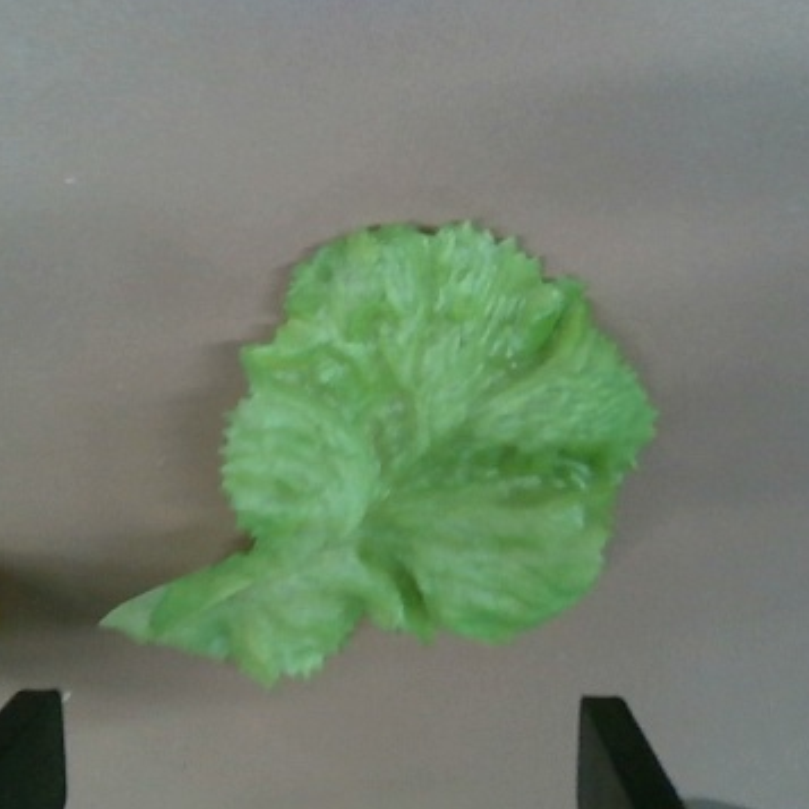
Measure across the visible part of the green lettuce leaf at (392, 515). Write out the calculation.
True size ≈ 13.9 cm
Edges: (312, 671), (527, 256)
Size in the image = √((527 - 312)² + (671 - 256)²) = 467 px
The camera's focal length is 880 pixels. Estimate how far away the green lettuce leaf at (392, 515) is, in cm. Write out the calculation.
Distance = focal length · true size / size in the image = 880 · 13.9 / 467 = 26.2 cm
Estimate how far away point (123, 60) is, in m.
0.21
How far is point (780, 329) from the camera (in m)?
0.24
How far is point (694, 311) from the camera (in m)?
0.24
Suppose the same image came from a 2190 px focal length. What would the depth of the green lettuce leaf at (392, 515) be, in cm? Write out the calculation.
Distance = focal length · true size / size in the image = 2190 · 13.9 / 467 = 65.2 cm
